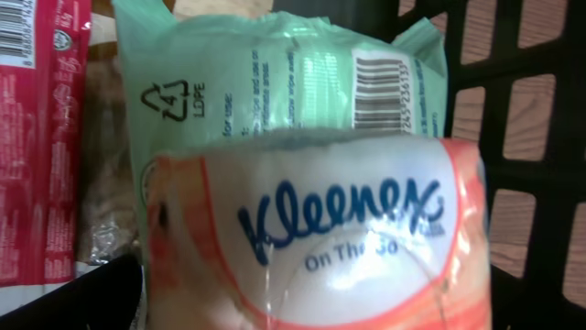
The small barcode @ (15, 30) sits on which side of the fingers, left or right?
Pretty sure it's left.
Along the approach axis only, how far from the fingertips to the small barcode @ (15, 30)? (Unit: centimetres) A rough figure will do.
5 cm in the pointing direction.
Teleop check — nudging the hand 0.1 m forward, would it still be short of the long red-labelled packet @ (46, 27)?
no
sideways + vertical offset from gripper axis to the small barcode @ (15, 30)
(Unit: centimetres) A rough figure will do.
The alignment correction needed for the small barcode @ (15, 30) in the tool frame is 11 cm left and 7 cm up.
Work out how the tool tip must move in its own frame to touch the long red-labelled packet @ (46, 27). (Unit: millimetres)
It's 98 mm left, 70 mm up and 59 mm forward.
